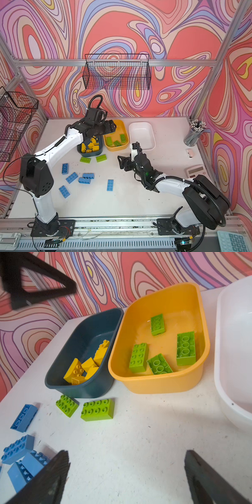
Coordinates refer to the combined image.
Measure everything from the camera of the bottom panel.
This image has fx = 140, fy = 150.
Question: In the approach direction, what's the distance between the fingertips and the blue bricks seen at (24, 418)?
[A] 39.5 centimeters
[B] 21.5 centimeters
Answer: [B] 21.5 centimeters

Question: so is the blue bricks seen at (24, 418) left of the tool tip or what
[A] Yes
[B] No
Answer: [A] Yes

